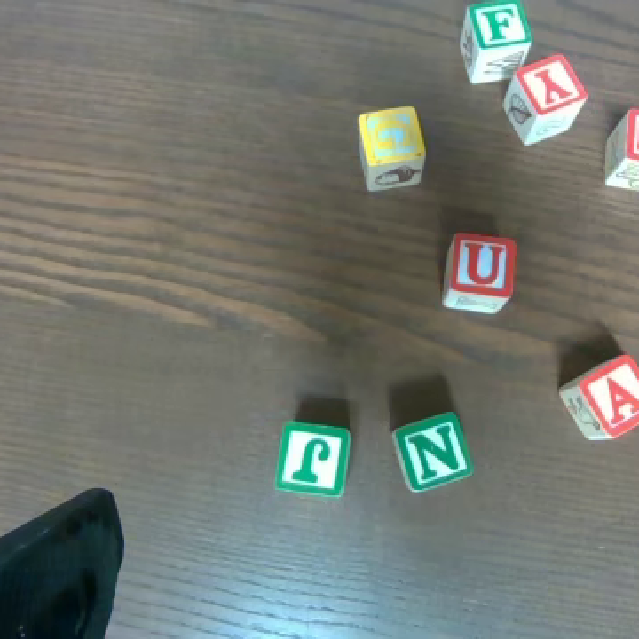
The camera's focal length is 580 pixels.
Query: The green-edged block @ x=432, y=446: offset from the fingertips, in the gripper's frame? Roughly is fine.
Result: 2 cm right, then 9 cm down, then 14 cm forward
